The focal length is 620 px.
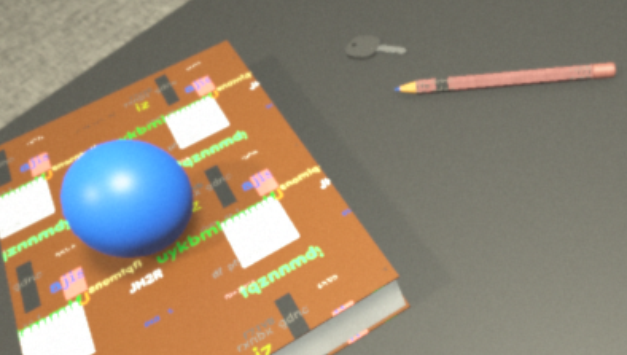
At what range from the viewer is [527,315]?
27.9 centimetres

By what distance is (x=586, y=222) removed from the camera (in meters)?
0.303

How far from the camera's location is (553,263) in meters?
0.293

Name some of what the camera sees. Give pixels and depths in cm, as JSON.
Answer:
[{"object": "key", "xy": [369, 48], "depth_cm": 45.1}, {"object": "pencil", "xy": [511, 78], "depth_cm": 38.1}, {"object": "ball", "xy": [126, 198], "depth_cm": 30.2}, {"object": "book", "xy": [190, 301], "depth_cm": 31.2}]

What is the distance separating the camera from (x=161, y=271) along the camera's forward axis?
1.086 ft

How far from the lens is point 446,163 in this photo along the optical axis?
360mm

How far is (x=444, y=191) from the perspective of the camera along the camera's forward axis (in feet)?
1.136
